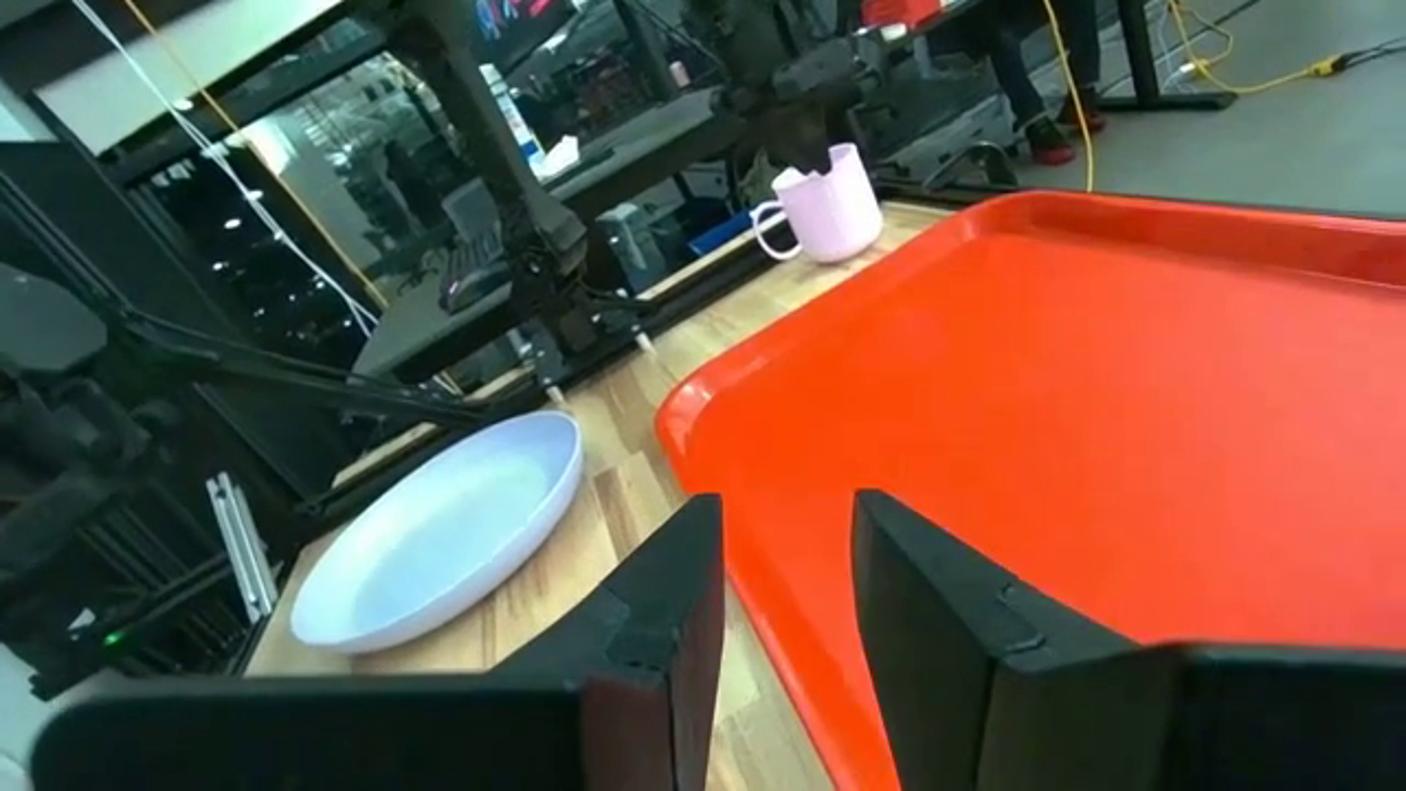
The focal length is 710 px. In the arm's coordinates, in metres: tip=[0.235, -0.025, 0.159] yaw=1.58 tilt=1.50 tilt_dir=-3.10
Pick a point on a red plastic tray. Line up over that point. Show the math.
Red plastic tray: pixel (1106, 370)
Going straight down, the gripper lands: below the picture
Gap right in the picture ≈ 0.135 m
Gap up in the picture ≈ 0.257 m
Picture right, in the arm's axes = (cos(yaw), sin(yaw)) = (cos(1.58), sin(1.58)) = (-0.009, 1.000)
Picture up, in the arm's axes = (-sin(yaw), cos(yaw)) = (-1.000, -0.009)
Move = gap right * picture right + gap up * picture up = 0.135 * (-0.009, 1.000) + 0.257 * (-1.000, -0.009) = (-0.258, 0.133) m
New position = tip + move = (0.235, -0.025) + (-0.258, 0.133) = (-0.023, 0.108) m
Distance to move = sqrt((-0.258)^2 + 0.133^2) = 0.290 m
Lined up before moving (within 0.02 m)? 0.290 >= 0.02, so no
